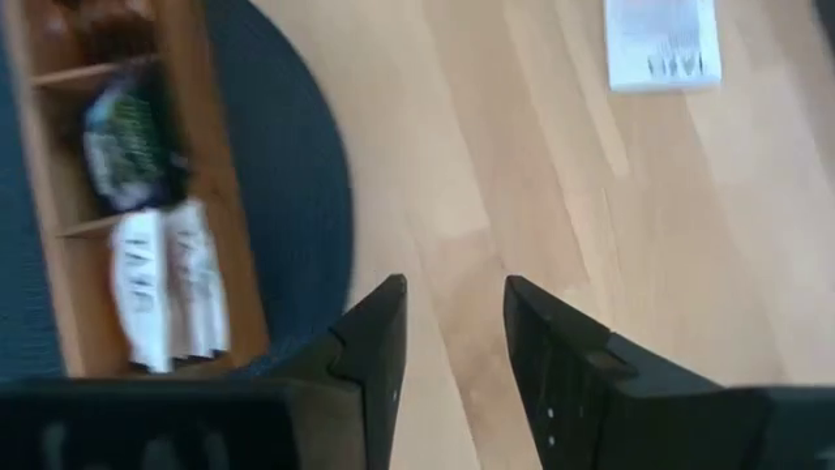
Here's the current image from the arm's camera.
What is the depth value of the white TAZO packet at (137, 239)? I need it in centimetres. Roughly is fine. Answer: The white TAZO packet at (137, 239) sits about 18 centimetres away.
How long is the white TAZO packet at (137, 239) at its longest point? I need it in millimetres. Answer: Probably 66 millimetres.
